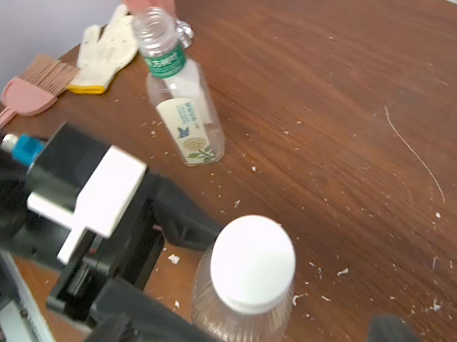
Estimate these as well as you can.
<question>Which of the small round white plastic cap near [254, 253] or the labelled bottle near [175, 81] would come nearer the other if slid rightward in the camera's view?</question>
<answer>the labelled bottle</answer>
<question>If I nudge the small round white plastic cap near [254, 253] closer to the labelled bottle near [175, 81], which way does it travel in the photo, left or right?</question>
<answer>left</answer>
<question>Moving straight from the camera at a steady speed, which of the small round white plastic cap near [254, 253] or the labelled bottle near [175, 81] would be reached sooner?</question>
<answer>the small round white plastic cap</answer>
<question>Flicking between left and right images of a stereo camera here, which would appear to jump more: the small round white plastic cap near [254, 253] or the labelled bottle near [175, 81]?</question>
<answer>the small round white plastic cap</answer>
